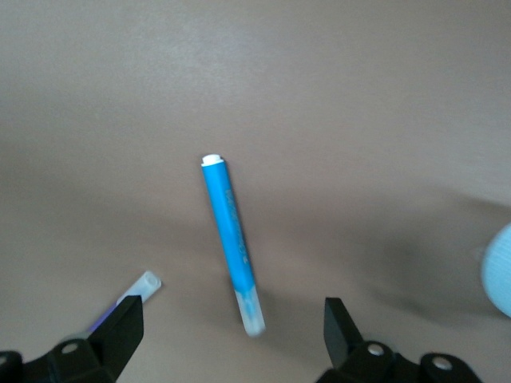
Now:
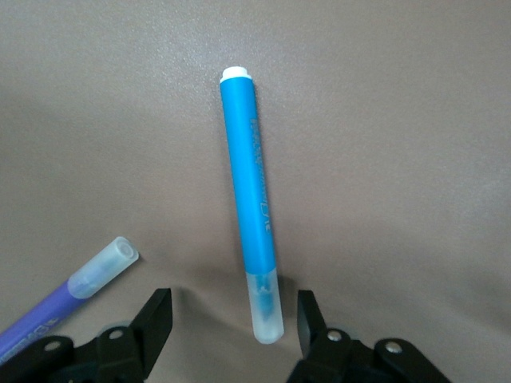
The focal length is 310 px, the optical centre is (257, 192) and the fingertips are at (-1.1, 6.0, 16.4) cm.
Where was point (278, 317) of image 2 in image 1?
[259, 318]
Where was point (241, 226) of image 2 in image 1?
[227, 260]
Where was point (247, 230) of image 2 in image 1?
[232, 263]
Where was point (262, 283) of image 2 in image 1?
[246, 296]
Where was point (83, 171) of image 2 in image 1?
[115, 229]
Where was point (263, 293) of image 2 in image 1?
[247, 303]
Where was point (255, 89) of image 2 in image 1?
[227, 167]
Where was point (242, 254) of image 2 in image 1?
[230, 278]
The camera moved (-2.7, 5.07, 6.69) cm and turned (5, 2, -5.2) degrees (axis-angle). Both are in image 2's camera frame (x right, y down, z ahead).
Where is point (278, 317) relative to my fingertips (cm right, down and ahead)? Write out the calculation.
In image 1: (259, 318)
Lens distortion: small
Corrected for the turn = (259, 318) rotated by (-5, -2, 5.2) degrees = (235, 350)
Shift in x = 235 - 278 = -43 px
Pixels from centre = 235 - 257 = -22 px
Depth = (focal length * move right - pixels from centre * move ahead) / shift = (310 * (-2.7) - (-22) * 6.69) / (-43) = (-837 - (-147.18)) / (-43) = -689.82 / (-43) = 16.0 cm
Right of the camera = (x - centre x) * depth / focal length = (278 - 257) * 16.0 / 310 = 1.1 cm
Down from the camera = (y - centre y) * depth / focal length = (317 - 192) * 16.0 / 310 = 6.5 cm
Offset = (right, down, depth) - fingertips = (1.1, 6.5, 16.0) - (-1.1, 6.0, 16.4) = (2.2, 0.5, -0.4) cm
Would closing now pinch that exact spot? maybe
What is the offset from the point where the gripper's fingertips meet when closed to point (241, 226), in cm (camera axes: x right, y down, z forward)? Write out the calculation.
In image 1: (227, 260)
Lens distortion: small
Corrected for the turn = (227, 260) rotated by (-5, -2, 5.2) degrees = (208, 286)
Shift in y = 286 - 226 = 60 px
Pixels from centre = 286 - 192 = 94 px
Depth = (focal length * move down - pixels from centre * move ahead) / shift = (310 * 5.07 - 94 * 6.69) / 60 = (1571.7 - 628.86) / 60 = 942.84 / 60 = 15.7 cm
Right of the camera = (x - centre x) * depth / focal length = (241 - 257) * 15.7 / 310 = -0.8 cm
Down from the camera = (y - centre y) * depth / focal length = (226 - 192) * 15.7 / 310 = 1.7 cm
Offset = (right, down, depth) - fingertips = (-0.8, 1.7, 15.7) - (-1.1, 6.0, 16.4) = (0.3, -4.3, -0.7) cm
Would closing now pinch that exact spot? no
